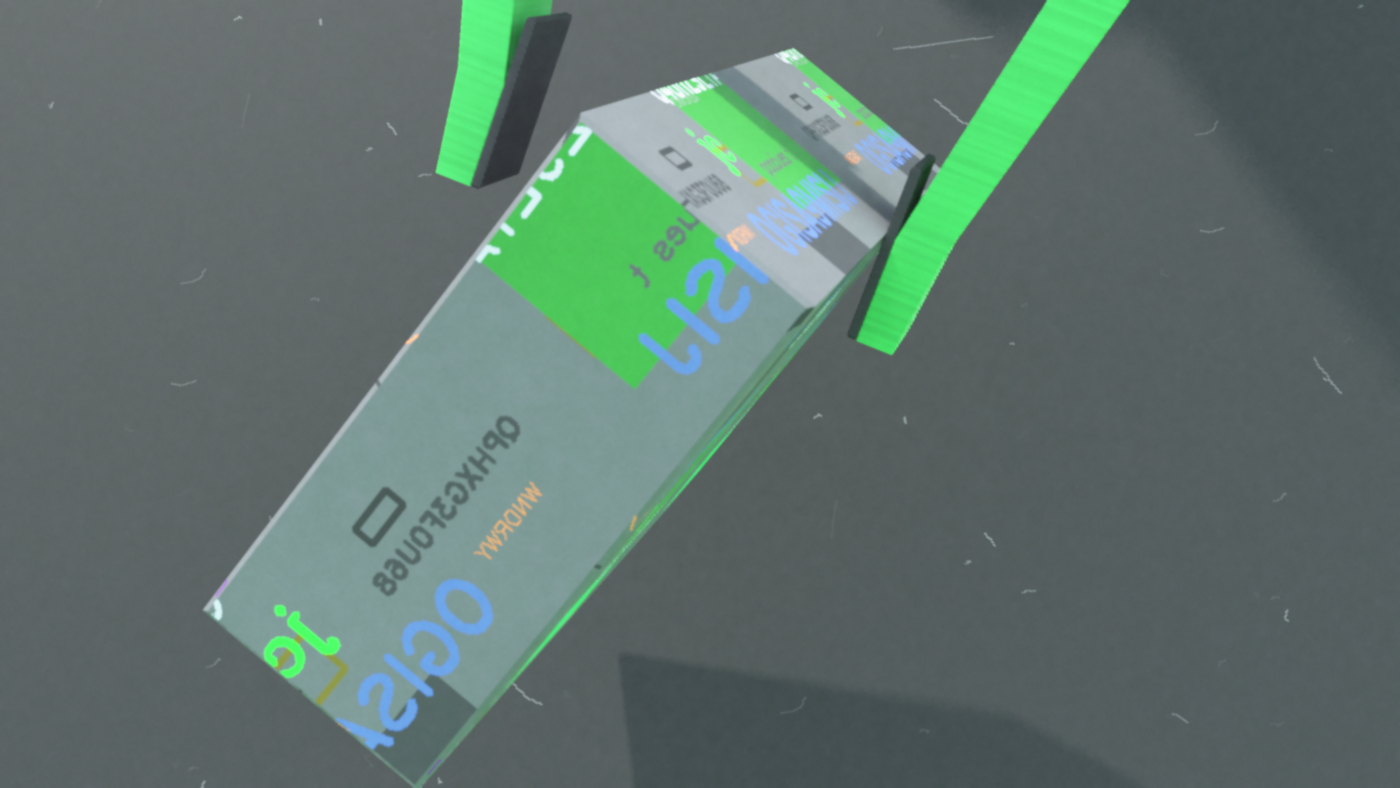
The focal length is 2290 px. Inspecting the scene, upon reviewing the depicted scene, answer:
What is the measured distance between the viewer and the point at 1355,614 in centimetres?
50.3

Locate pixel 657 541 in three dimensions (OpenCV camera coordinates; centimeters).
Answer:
(-0.9, 3.3, 50.7)

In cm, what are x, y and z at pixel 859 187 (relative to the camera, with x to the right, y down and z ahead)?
(2.6, -3.4, 38.1)

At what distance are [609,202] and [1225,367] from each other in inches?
10.27

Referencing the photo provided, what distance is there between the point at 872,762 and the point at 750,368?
21.6 cm

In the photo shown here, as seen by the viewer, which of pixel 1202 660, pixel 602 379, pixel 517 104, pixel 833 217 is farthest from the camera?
pixel 1202 660

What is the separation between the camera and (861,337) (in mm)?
367

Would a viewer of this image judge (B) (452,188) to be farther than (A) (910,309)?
Yes

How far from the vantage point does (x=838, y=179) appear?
0.37 meters

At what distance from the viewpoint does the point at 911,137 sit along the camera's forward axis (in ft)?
1.76

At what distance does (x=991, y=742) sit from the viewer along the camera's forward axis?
0.49 meters

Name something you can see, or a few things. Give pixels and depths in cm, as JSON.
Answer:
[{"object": "box", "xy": [563, 396], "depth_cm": 30.1}]

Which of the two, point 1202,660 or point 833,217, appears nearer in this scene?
point 833,217

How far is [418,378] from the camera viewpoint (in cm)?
30.5

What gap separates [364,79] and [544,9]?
162mm

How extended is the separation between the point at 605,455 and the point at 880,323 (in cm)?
7.9

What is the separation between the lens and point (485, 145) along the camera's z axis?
37.4 cm

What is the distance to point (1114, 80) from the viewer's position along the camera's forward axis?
21.30 inches
